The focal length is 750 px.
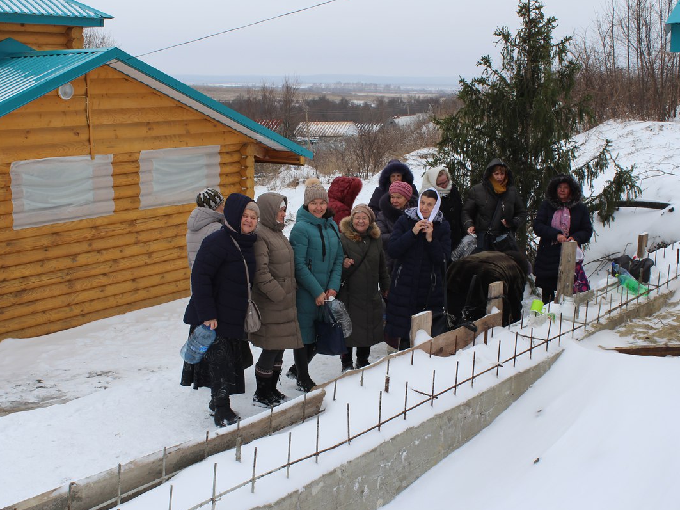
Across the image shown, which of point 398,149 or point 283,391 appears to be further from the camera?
point 398,149

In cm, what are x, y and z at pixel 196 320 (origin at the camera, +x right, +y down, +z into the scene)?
(-107, 48, 559)

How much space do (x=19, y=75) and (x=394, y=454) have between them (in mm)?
6731

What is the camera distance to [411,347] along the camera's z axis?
5663 millimetres

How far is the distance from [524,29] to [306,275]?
526 cm

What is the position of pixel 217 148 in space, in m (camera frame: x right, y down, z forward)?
(-1.70, -1.48, 10.50)

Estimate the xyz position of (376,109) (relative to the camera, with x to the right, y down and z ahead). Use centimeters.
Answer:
(366, -1457, 7574)

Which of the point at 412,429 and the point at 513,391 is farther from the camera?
the point at 513,391

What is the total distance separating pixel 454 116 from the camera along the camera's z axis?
977cm

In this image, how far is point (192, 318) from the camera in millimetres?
5600

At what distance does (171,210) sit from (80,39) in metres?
3.38

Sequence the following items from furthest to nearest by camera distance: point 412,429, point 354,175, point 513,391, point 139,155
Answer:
1. point 354,175
2. point 139,155
3. point 513,391
4. point 412,429

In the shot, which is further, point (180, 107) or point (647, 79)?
point (647, 79)

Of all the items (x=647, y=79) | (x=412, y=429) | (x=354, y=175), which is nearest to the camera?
(x=412, y=429)

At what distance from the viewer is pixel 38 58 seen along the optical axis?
958 cm

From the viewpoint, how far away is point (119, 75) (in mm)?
9210

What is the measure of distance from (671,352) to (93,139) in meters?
6.73

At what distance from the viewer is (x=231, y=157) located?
10.7m

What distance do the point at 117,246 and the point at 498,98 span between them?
5190 mm

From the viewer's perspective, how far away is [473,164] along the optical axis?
973 cm

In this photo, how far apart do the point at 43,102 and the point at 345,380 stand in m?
5.37

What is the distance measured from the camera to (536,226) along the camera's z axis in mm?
7836

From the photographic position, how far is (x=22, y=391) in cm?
690
